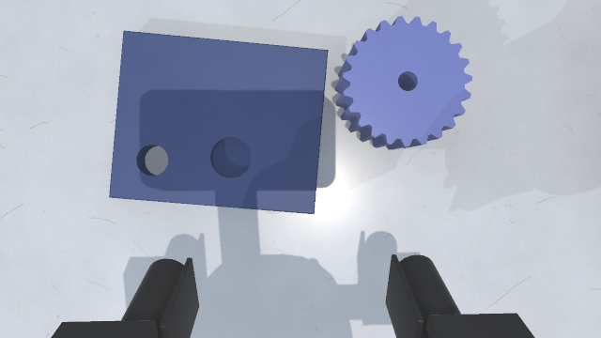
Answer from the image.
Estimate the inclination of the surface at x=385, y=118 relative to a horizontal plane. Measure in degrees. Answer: 0 deg
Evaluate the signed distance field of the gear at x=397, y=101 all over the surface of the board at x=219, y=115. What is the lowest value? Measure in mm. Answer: 5 mm
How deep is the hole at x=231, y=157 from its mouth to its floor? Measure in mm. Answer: 5 mm
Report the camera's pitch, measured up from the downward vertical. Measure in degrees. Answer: 2 deg
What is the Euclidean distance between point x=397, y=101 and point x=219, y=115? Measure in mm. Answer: 71 mm
